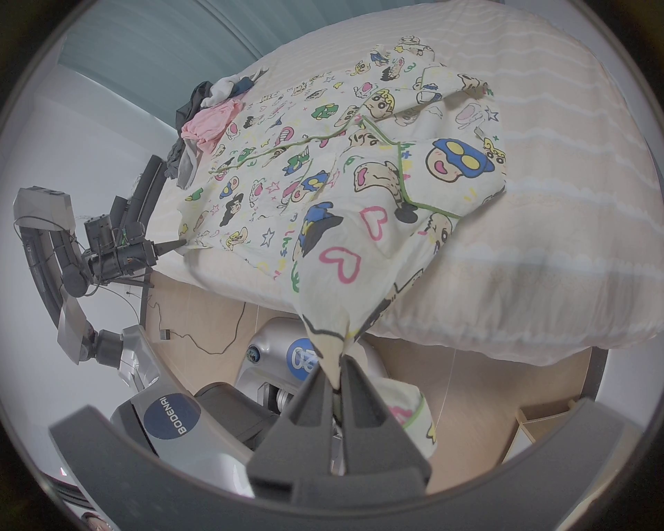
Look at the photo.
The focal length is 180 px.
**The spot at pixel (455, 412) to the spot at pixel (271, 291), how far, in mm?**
roughly 697 millimetres

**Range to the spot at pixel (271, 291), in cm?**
roughly 23.7 centimetres

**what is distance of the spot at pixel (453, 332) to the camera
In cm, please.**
roughly 14.0 centimetres

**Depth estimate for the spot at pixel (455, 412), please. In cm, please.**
roughly 41.7 centimetres

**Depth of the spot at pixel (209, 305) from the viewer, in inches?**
roughly 37.5 inches

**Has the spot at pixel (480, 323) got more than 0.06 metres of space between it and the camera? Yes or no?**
yes

